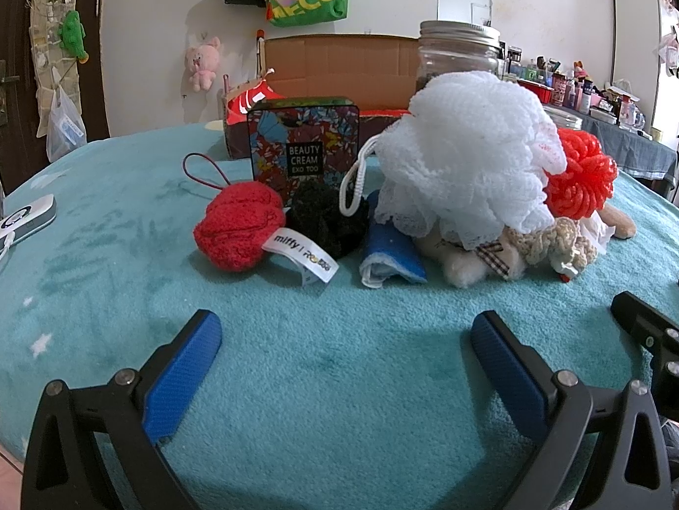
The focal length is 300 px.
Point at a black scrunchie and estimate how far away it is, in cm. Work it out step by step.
Pixel: (325, 213)
Endpoints: (291, 202), (364, 236)
Span in the image = sqrt((364 - 291)**2 + (236 - 202)**2) = 81 px
Physical span ~ 3.9 cm
Distance = focal length * physical span / span in the image = 300 * 3.9 / 81 = 14.4 cm
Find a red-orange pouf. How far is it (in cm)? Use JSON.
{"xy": [581, 177], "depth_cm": 12.1}
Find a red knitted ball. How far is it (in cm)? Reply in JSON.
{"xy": [237, 226], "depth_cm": 12.9}
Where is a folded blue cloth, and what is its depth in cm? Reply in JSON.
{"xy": [391, 255], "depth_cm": 12.8}
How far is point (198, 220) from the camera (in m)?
0.182
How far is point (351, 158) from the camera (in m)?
0.189
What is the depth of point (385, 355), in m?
0.101
